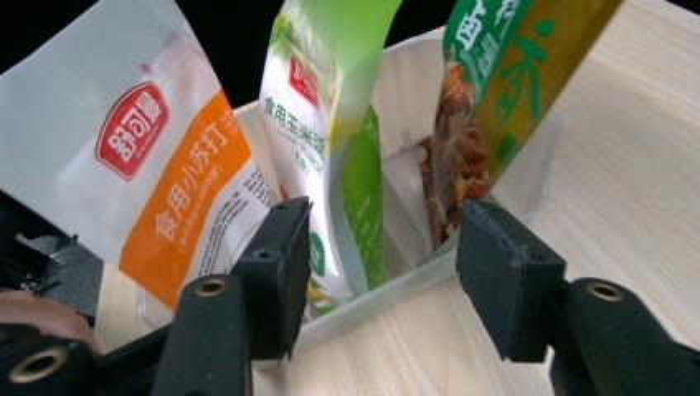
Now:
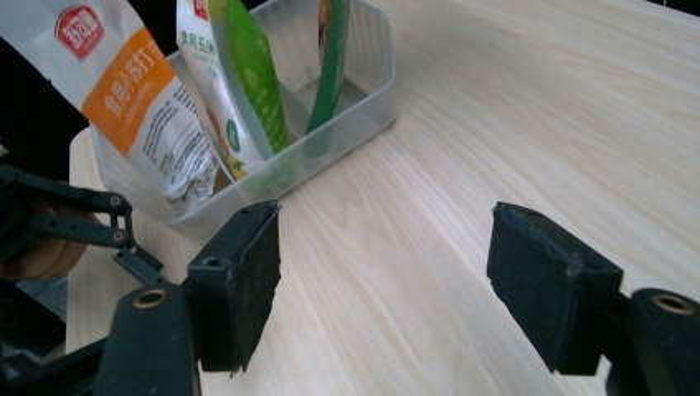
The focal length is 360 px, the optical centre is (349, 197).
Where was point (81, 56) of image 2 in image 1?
[131, 171]
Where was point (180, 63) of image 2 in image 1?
[256, 121]
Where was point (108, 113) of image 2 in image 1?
[159, 239]
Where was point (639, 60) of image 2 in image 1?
out of view
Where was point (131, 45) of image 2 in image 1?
[201, 119]
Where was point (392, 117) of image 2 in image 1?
hidden
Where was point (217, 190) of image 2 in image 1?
hidden
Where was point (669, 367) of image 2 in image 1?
on the gripper
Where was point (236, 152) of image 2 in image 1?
[319, 276]
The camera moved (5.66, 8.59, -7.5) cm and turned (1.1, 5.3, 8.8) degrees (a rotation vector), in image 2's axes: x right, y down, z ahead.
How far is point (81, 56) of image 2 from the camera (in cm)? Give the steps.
In image 1: (131, 171)
Lens distortion: small
Corrected for the turn = (131, 171) rotated by (-1.1, -5.3, -8.8) degrees = (82, 215)
Shift in y = 215 − 56 = 159 px
Pixels from centre = 215 − 197 = 18 px
Depth = (focal length × move down − pixels from centre × move ahead) / shift = (360 × 8.59 − 18 × (-7.5)) / 159 = (3092.4 − (-135)) / 159 = 3227.4 / 159 = 20.3 cm
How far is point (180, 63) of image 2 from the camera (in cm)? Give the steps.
In image 1: (256, 121)
Lens distortion: small
Corrected for the turn = (256, 121) rotated by (-1.1, -5.3, -8.8) degrees = (210, 144)
Shift in y = 144 − 63 = 81 px
Pixels from centre = 144 − 197 = -53 px
Depth = (focal length × move down − pixels from centre × move ahead) / shift = (360 × 8.59 − (-53) × (-7.5)) / 81 = (3092.4 − 397.5) / 81 = 2694.9 / 81 = 33.3 cm
